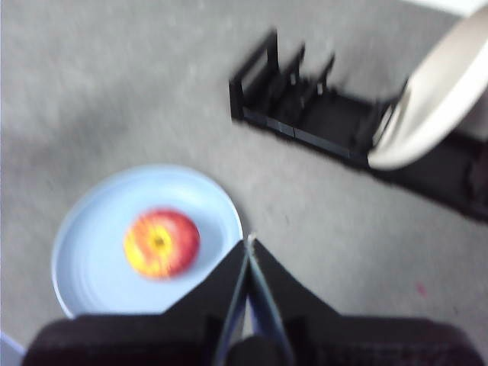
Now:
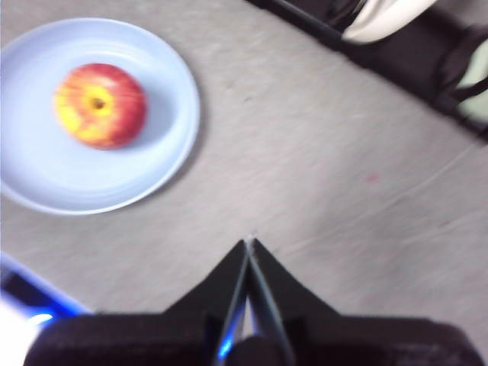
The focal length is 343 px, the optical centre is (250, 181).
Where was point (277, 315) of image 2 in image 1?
on the gripper
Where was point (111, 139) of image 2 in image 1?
[169, 271]
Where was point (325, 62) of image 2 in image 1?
[354, 182]
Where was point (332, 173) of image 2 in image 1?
[378, 288]
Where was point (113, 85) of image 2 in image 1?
[172, 224]
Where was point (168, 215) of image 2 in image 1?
hidden
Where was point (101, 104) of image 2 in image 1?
[161, 242]
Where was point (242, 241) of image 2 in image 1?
on the gripper
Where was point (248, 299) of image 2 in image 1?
on the gripper
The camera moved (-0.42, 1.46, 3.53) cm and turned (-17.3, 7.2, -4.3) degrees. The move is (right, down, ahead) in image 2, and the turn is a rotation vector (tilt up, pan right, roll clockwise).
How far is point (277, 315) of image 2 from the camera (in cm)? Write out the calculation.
Same point in image 1: it moves with the camera, so can't triangulate
Depth ≈ 7.9 cm
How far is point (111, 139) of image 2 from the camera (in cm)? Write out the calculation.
Same point in image 1: (169, 271)
Lens distortion: small
Corrected for the turn = (169, 271) rotated by (17.3, -7.2, 4.3) degrees = (122, 159)
Shift in y = 159 - 139 = 20 px
Pixels from centre = 159 - 181 = -22 px
Depth = (focal length * move down - pixels from centre * move ahead) / shift = (343 * 1.46 - (-22) * 3.53) / 20 = (500.78 - (-77.66)) / 20 = 578.44 / 20 = 28.9 cm
